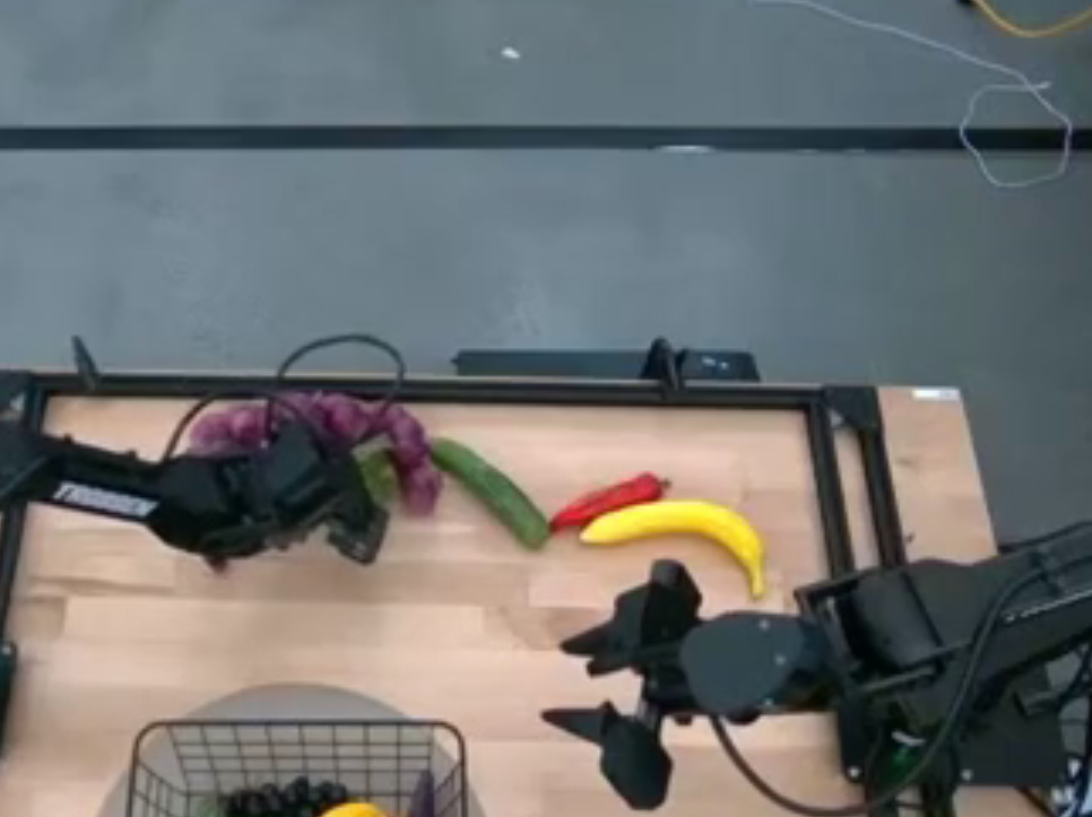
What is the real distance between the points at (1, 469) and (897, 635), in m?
0.59
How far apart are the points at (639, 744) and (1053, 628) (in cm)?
35.7
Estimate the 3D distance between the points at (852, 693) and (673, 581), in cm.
17.2
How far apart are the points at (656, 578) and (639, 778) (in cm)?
16.1
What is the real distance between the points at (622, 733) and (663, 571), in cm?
14.0
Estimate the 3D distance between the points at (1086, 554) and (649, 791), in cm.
30.8
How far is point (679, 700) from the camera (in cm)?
74.6
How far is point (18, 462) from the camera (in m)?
0.73
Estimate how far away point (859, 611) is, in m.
0.68
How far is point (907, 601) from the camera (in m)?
0.67
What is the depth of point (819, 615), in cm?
67.8
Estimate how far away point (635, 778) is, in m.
0.71
